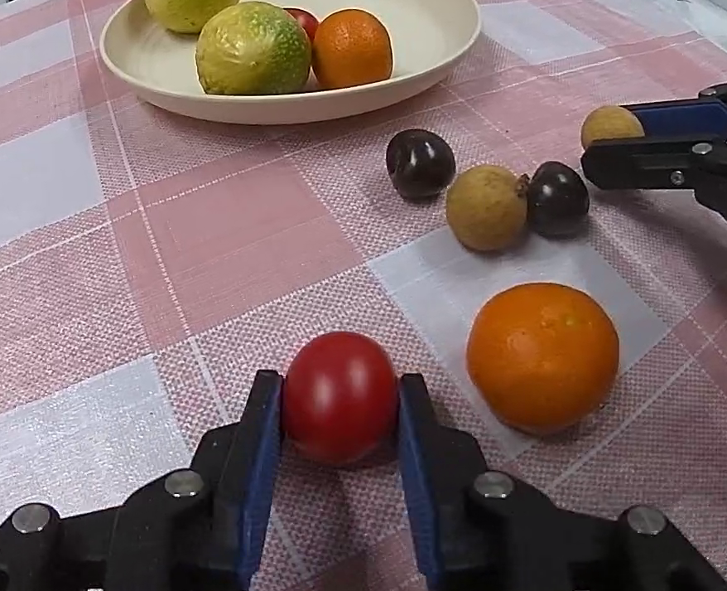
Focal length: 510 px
**Question:** Which is farther away in this picture, the cream plate near (436, 9) or the surface at (278, 381)?
**Answer:** The cream plate near (436, 9).

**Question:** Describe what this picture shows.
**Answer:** A gripper holds a shiny red round fruit over a pink and white checked tablecloth, with orange, brown and dark round fruits nearby, a plate of fruit behind, and another gripper at the right holding a small brown fruit.

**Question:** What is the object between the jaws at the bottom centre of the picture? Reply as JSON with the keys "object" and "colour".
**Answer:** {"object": "small tomato", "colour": "red"}

**Question:** In terms of distance to the camera, which is greater: the red tomato near (339, 396) or the surface at (124, 348)?
**Answer:** The surface at (124, 348).

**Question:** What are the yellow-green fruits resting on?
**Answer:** A cream plate

